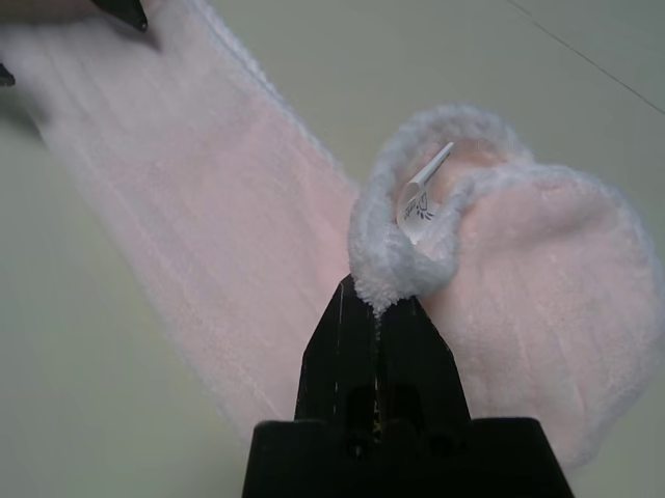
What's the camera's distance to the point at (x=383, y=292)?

105 mm.

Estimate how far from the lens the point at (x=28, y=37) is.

Estimated at 228 mm.

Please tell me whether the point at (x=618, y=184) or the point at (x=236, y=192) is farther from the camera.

It's the point at (x=618, y=184).

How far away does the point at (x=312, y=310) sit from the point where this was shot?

Close to 169 mm.

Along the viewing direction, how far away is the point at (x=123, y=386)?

Depth: 148 mm.

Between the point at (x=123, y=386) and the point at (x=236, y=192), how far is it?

Estimated: 96 mm.

